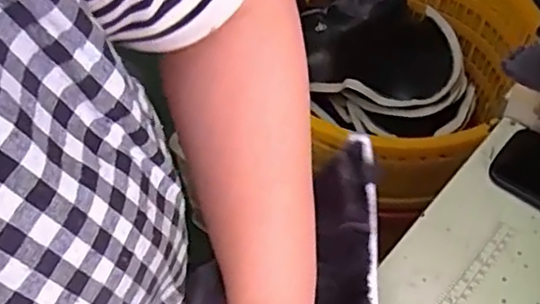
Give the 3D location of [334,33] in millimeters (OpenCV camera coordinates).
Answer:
(114, -206, 1041)

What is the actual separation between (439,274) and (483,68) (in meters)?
0.631

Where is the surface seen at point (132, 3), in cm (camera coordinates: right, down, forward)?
(-5.7, -6.2, 26.3)

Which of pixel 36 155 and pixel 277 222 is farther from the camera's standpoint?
pixel 277 222

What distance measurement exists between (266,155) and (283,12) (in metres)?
0.081

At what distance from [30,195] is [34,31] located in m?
0.050

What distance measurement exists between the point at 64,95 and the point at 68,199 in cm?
3.5

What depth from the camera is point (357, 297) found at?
0.445m

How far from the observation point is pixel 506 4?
0.979m

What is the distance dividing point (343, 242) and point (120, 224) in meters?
0.244

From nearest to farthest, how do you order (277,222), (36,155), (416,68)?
(36,155) → (277,222) → (416,68)

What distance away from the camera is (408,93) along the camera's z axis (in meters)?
0.980

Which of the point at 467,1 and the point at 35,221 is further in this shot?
the point at 467,1

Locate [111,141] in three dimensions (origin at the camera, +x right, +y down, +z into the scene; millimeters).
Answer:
(-57, -4, 230)

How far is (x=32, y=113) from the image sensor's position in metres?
0.197

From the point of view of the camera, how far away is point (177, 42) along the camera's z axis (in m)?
0.314

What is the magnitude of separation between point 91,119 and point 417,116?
0.828m

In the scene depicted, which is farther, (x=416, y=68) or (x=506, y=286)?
(x=416, y=68)

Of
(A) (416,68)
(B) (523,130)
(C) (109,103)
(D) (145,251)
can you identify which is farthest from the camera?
(A) (416,68)

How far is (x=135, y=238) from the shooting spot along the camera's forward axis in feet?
0.767

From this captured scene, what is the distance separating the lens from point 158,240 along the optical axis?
249 millimetres

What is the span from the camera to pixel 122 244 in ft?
0.748

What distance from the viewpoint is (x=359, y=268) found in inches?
17.41
